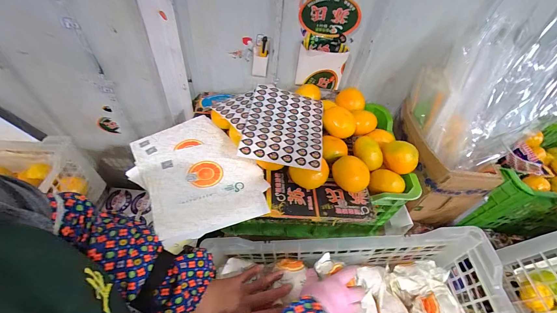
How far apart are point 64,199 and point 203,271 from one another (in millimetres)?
211

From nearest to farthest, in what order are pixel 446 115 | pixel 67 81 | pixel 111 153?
pixel 446 115 → pixel 67 81 → pixel 111 153

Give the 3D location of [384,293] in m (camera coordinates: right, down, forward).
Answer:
(0.217, 0.281, 0.503)

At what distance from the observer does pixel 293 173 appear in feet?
1.610

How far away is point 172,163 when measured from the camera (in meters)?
0.491

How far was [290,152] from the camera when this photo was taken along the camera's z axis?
0.486 metres

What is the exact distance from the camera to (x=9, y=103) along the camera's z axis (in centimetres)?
65.2

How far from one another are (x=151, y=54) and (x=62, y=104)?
31.4 cm

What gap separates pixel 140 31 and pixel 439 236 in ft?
2.312

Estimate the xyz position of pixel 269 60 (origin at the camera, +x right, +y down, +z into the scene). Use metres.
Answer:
(-0.019, -0.213, 0.547)

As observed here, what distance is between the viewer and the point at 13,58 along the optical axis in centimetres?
54.2

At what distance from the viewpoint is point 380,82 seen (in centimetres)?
64.1

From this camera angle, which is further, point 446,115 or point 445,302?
point 446,115

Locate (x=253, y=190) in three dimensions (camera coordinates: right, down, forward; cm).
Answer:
(-4.8, 6.7, 48.1)

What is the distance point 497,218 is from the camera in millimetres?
646

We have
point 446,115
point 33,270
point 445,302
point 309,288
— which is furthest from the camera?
point 446,115

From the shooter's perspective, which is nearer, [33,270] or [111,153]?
[33,270]

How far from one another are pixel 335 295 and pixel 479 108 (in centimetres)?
44.6

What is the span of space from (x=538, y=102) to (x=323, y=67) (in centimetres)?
40.3

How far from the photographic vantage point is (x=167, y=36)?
49.2 centimetres

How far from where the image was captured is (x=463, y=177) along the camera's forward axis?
0.518 metres

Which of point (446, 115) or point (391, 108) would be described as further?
point (391, 108)

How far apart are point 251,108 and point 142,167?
24.8cm
